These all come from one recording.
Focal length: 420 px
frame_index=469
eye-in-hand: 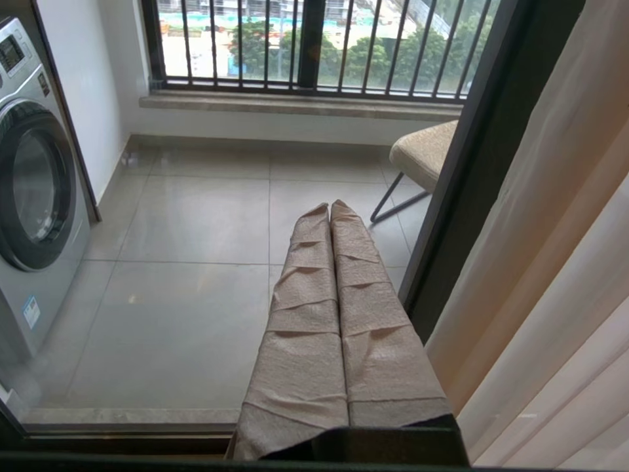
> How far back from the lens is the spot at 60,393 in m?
1.15 meters
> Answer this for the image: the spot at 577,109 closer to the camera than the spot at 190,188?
yep
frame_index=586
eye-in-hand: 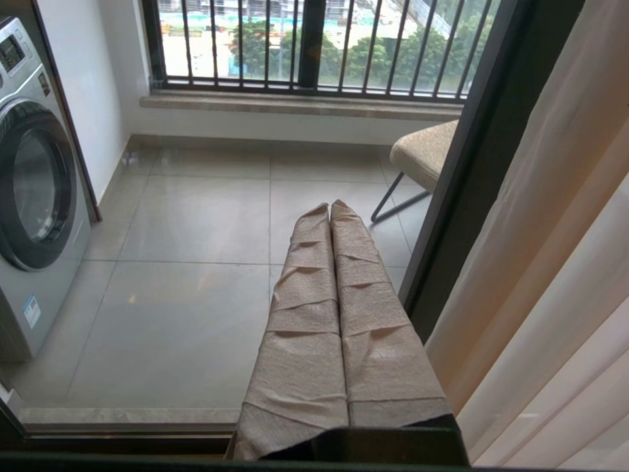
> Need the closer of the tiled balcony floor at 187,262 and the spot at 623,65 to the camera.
the spot at 623,65
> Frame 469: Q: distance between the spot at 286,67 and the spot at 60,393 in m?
1.56 meters
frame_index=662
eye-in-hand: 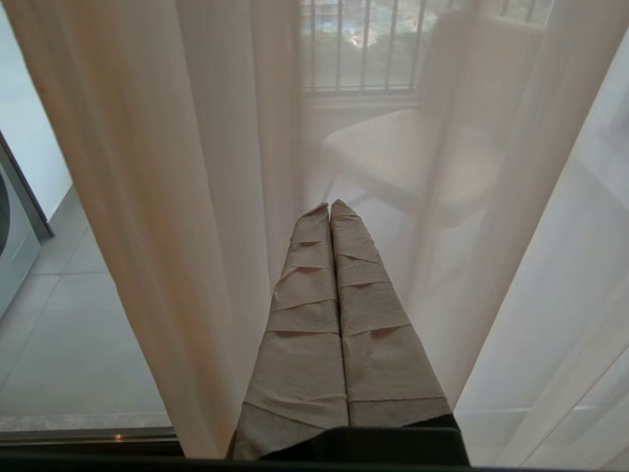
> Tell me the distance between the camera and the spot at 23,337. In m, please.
1.34 meters
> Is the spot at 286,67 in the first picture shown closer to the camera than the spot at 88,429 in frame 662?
nope
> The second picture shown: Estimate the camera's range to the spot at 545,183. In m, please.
0.34 meters
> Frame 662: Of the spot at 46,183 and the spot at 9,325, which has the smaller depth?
the spot at 9,325
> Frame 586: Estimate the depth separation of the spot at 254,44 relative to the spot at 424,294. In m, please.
1.18 meters
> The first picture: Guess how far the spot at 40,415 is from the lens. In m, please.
1.08 meters
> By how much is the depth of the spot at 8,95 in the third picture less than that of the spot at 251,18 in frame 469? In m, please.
0.35 meters
